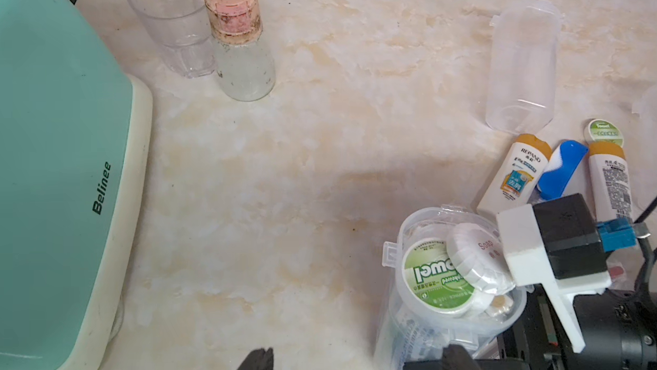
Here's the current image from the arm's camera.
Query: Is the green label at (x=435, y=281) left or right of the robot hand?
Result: right
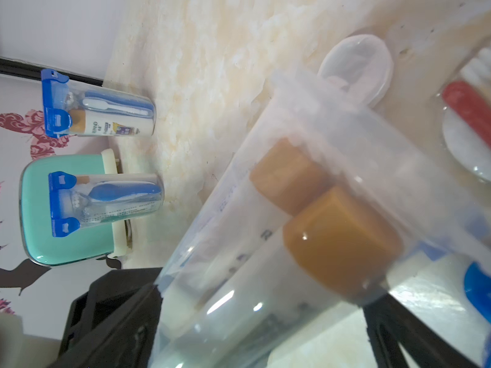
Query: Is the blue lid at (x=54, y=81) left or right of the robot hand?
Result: left
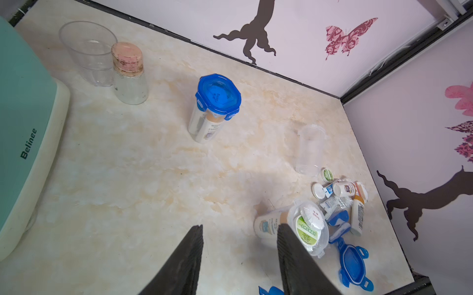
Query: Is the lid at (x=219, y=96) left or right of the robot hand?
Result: left
